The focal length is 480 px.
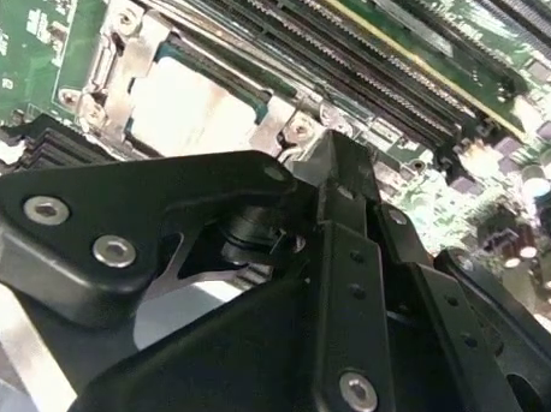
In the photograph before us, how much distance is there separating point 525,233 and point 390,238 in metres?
0.09

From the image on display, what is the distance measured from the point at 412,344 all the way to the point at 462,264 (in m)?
0.04

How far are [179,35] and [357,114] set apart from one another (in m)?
0.07

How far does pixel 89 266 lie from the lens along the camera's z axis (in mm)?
72

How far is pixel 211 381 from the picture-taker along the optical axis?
6.6cm

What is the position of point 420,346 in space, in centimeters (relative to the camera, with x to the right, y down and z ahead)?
(2.7, 2.6, 8.9)

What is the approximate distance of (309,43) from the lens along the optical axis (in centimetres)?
15.4

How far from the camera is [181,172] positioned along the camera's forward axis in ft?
0.33

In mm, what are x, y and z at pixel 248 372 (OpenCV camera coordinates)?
(-4, 24, 70)

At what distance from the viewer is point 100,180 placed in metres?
0.09

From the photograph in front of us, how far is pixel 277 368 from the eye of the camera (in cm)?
7.2

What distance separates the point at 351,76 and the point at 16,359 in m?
0.12

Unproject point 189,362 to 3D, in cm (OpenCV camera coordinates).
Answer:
(-1.2, 2.1, 6.7)

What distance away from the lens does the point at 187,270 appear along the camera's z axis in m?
0.11

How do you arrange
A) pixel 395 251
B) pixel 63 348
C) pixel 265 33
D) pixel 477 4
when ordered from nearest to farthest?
1. pixel 63 348
2. pixel 395 251
3. pixel 477 4
4. pixel 265 33

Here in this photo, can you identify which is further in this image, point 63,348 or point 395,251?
point 395,251

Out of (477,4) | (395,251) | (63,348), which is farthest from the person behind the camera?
(477,4)

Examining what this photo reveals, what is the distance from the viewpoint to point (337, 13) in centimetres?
14.3

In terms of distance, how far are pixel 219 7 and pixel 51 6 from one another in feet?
0.21

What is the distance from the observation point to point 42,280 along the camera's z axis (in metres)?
0.07

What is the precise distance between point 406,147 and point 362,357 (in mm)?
117

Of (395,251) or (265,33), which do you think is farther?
(265,33)

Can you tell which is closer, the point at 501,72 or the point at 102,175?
the point at 102,175
